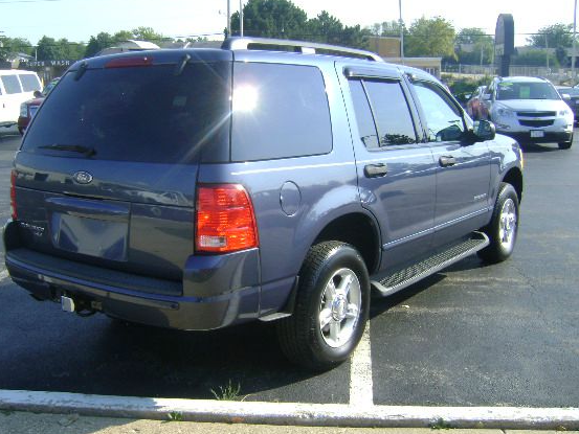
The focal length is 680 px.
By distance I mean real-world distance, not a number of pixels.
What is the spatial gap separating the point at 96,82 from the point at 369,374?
248 centimetres

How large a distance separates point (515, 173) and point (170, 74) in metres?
4.43

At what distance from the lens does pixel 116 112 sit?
396 centimetres

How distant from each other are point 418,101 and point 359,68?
2.72 feet

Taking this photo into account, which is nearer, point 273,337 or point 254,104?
point 254,104

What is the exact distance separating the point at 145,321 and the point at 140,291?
0.59ft

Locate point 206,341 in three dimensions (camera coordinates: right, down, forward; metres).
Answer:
(-0.59, 0.89, 4.86)

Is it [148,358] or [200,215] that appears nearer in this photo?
[200,215]

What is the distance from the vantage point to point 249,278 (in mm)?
3643

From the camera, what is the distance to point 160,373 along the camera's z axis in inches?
170

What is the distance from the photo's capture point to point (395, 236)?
4.89 meters

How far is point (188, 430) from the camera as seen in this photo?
354 cm

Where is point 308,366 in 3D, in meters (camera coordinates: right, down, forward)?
(0.12, 0.93, 4.24)

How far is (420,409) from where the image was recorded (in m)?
3.73

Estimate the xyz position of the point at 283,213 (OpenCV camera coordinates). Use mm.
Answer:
(-35, -17, 3776)

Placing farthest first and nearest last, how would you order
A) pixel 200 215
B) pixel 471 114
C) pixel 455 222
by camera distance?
pixel 471 114 → pixel 455 222 → pixel 200 215

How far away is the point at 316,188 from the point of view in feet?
13.2

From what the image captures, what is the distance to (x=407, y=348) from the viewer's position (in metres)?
4.71

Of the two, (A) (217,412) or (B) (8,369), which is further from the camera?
(B) (8,369)

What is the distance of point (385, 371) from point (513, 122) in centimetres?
1454

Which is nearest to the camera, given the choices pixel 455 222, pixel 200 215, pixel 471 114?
pixel 200 215

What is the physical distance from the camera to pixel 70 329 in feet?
16.6

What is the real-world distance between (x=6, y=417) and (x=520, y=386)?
2.95 meters
